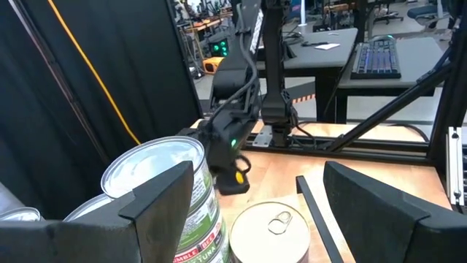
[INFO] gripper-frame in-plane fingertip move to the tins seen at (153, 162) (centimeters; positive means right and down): [-8.0, 3.6]
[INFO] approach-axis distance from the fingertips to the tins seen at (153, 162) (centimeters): 8.2
